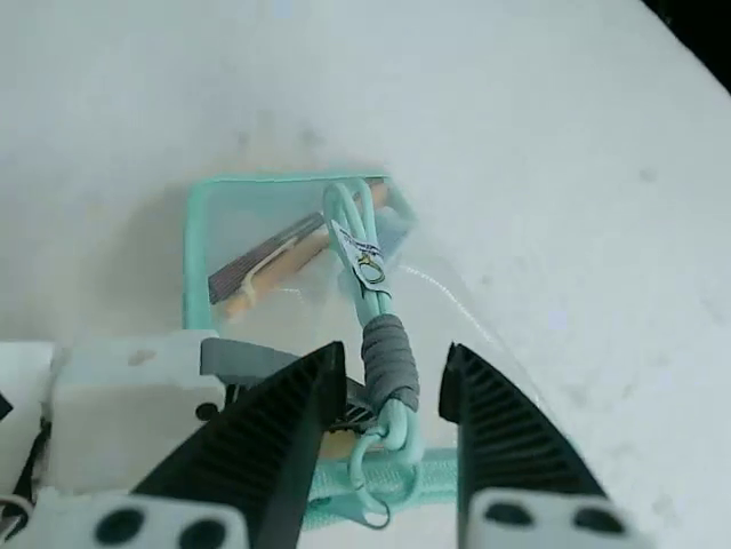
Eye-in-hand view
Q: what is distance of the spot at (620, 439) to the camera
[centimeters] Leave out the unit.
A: 34.4
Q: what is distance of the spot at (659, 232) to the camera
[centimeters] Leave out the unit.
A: 38.5
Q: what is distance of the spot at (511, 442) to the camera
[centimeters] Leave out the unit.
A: 9.5
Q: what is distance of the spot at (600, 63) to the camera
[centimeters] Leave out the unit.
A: 41.0
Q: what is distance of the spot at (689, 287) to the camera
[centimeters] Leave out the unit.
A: 37.8
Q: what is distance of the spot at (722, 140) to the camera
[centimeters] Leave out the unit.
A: 40.7
